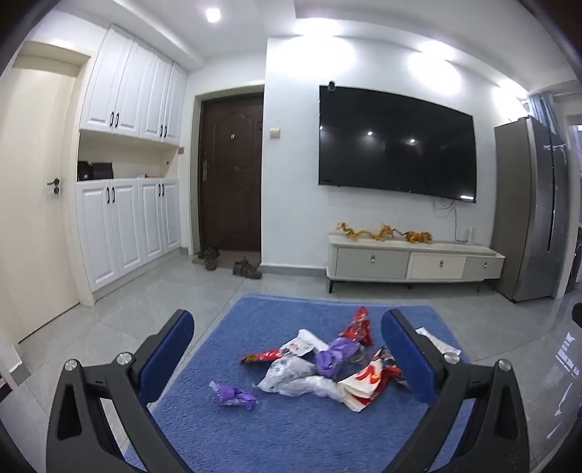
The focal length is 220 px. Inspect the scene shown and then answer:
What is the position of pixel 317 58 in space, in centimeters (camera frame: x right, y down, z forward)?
(26.1, -169.1, 149.0)

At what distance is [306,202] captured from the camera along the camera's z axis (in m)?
1.856

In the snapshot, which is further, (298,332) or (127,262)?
(127,262)

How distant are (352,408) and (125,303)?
1.736m

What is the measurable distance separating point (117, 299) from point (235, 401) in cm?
170.0

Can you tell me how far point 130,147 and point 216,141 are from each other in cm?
107.4

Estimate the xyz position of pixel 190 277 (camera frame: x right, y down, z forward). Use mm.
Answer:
(-911, 294, 1936)

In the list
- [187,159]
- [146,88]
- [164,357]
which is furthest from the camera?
[187,159]

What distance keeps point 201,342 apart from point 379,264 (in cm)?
132.8

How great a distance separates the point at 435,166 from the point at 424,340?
6.654ft

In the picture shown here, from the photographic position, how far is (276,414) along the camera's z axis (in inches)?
10.81

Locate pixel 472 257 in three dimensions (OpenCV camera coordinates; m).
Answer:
(1.598, 0.100, 1.448)

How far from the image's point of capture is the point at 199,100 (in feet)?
7.253

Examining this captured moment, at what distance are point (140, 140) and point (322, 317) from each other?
2.260 m

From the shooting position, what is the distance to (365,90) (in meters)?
1.464

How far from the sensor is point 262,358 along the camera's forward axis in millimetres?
373

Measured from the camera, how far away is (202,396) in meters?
0.291

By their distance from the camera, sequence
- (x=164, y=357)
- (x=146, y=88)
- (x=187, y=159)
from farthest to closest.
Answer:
(x=187, y=159), (x=146, y=88), (x=164, y=357)

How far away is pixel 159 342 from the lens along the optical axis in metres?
0.077

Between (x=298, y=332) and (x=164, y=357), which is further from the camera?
(x=298, y=332)

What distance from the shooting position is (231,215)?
2.632 metres

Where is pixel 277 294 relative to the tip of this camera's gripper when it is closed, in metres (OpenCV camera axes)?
(-0.079, 0.341, 1.547)

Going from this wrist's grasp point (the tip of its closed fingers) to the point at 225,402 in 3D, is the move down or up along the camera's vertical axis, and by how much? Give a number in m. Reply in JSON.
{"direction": "down", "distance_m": 0.214}

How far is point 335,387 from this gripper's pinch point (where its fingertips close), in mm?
271

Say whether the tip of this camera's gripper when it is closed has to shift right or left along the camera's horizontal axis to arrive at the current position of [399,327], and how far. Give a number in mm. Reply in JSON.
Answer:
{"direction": "right", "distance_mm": 51}

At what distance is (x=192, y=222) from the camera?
254.6 centimetres

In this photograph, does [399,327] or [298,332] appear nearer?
[399,327]
